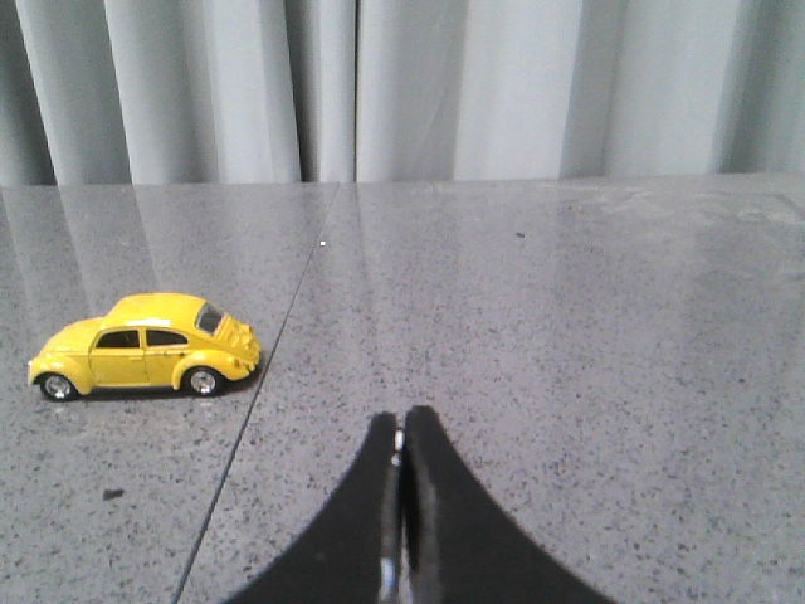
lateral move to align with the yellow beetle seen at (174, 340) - 11.0 centimeters to the left
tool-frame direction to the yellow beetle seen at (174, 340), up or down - down
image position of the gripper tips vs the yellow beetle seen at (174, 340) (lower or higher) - lower
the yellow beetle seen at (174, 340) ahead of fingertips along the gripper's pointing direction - 16.7 centimeters
